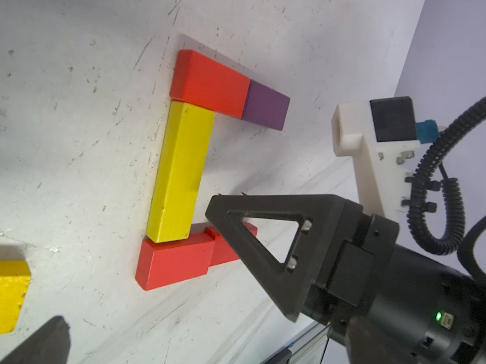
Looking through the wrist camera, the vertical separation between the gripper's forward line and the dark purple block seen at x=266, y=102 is 34 millimeters up.
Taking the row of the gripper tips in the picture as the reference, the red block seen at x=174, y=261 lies above it.
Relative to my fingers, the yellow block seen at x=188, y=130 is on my left.
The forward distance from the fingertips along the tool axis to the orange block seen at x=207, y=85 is 125 millimeters.
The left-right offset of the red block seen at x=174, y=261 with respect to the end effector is 27 millimeters left.
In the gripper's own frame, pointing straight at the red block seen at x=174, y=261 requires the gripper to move down.
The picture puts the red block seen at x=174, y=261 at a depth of 204 millimeters.
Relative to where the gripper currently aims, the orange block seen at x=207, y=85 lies 2 millimeters left and 54 millimeters up.
